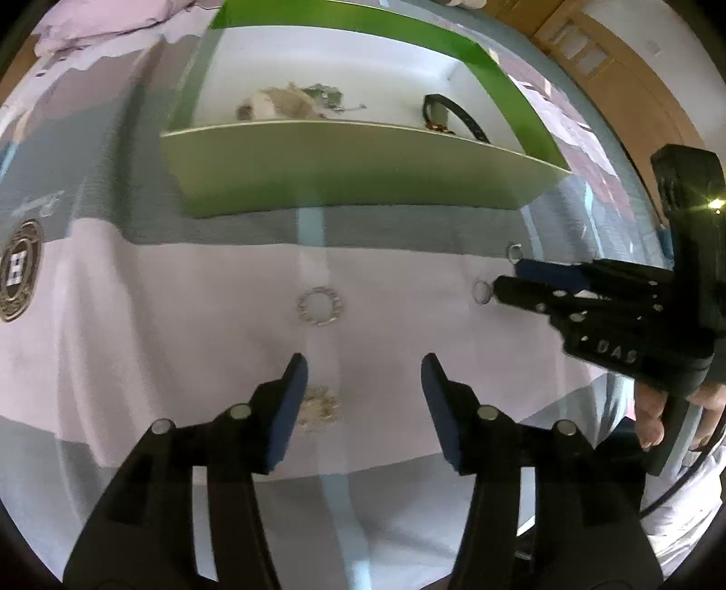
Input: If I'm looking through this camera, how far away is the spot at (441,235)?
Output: 193 millimeters.
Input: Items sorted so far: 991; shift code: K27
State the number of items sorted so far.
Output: So far, 991 items have been sorted.
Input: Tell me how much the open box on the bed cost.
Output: Can't tell from the photo.
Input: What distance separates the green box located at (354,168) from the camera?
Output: 138 millimeters.
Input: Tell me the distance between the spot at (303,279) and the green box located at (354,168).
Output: 67 millimeters.
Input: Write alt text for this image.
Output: Black grippers hover over a striped cloth with small rings and an open container holding a few small items.
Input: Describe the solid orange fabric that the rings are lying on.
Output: The fabric isn't solid orange; it has wide grey and pale pinkish bands with light blue stripes.
